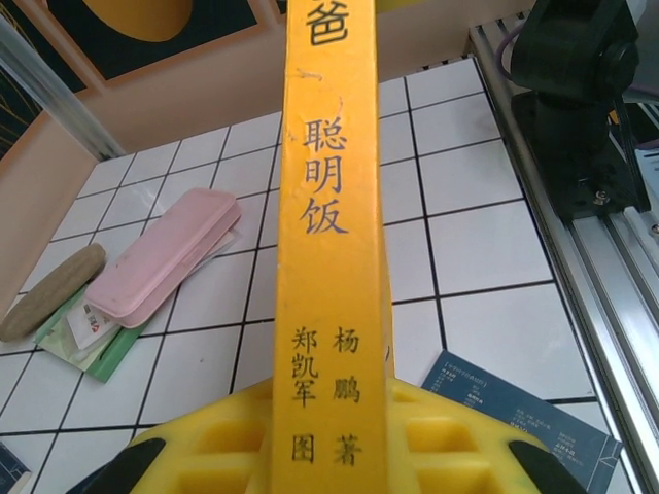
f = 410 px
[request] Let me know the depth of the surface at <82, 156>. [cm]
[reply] approx. 79.8 cm
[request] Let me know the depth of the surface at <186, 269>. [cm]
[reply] approx. 47.2 cm
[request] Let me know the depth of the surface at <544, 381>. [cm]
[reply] approx. 30.2 cm
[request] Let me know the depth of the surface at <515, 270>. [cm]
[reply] approx. 36.4 cm
